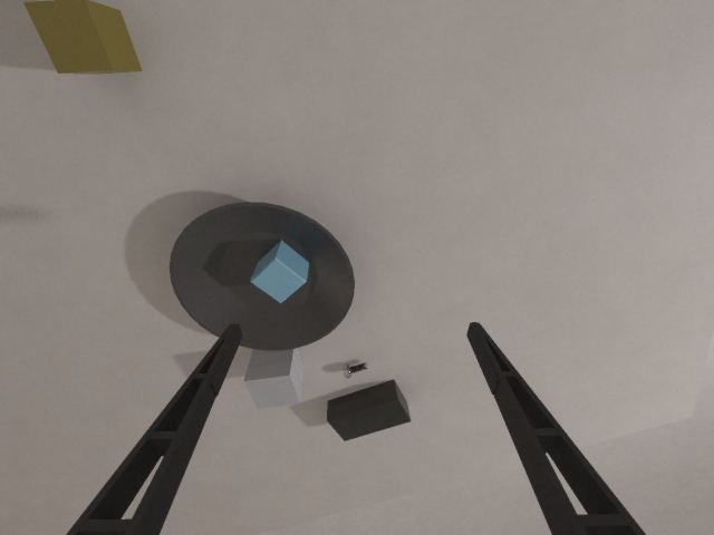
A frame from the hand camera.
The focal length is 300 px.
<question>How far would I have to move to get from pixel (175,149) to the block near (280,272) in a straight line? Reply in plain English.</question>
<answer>A straight line from pixel (175,149) to the block near (280,272) would be 116 millimeters long.</answer>
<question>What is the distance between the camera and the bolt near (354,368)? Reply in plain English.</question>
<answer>The bolt near (354,368) has a depth from the camera of 343 millimeters.</answer>
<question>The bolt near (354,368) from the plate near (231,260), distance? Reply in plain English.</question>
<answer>A straight line from the bolt near (354,368) to the plate near (231,260) would be 179 millimeters long.</answer>
